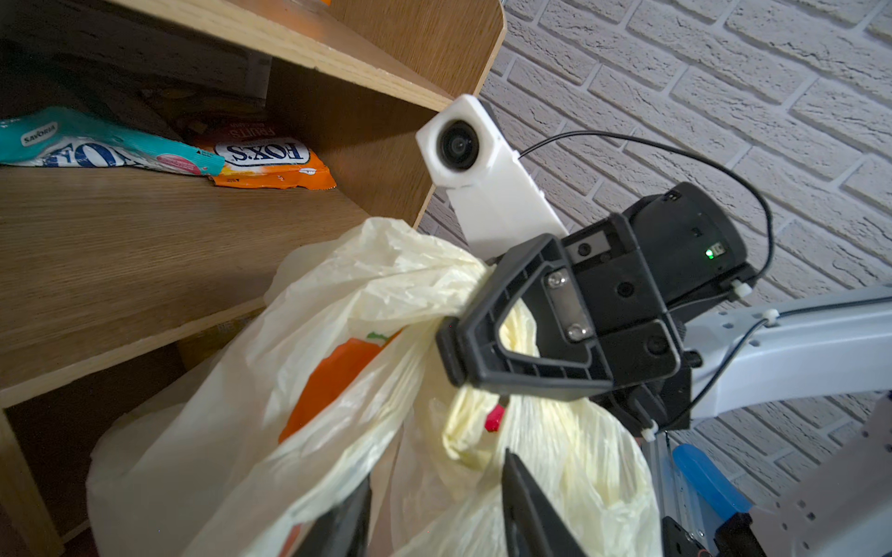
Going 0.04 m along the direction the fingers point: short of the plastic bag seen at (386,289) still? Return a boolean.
false
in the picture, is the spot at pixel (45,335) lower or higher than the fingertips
higher
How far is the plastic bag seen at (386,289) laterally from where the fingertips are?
0.015 m left
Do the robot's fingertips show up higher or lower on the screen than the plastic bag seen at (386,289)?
lower
